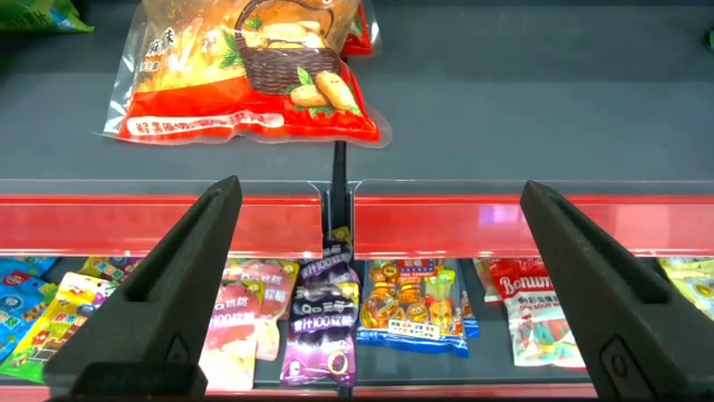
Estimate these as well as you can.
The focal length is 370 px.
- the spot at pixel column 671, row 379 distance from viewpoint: 6.6 cm
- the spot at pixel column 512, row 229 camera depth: 22.2 cm
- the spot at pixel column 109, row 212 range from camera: 22.1 cm
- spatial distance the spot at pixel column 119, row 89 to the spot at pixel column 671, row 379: 35.8 cm
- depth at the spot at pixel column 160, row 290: 7.6 cm
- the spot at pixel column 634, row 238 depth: 22.3 cm
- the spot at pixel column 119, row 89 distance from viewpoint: 28.9 cm
